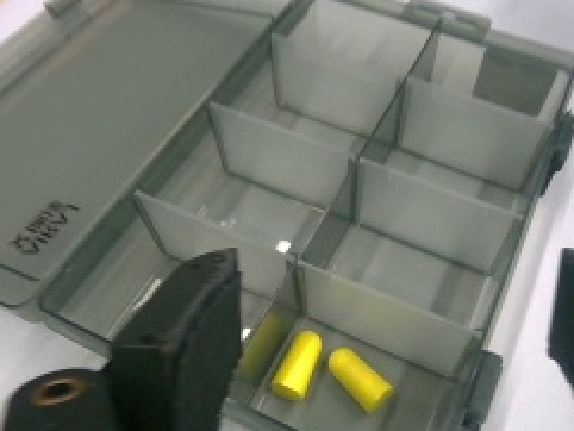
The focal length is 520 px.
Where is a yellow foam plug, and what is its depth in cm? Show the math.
Pixel: (360, 379)
Endpoints: (332, 353), (383, 403)
Size in pixels = √((383 − 332)² + (403 − 353)²) = 71 px
Real size ≈ 2.5 cm
Distance from the camera = focal length × real size ÷ size in pixels = 520 × 2.5 ÷ 71 = 18.3 cm
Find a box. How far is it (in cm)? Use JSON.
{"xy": [320, 127], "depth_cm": 25.6}
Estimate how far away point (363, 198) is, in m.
0.21
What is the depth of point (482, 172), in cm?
23.9
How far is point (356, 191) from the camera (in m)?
0.21
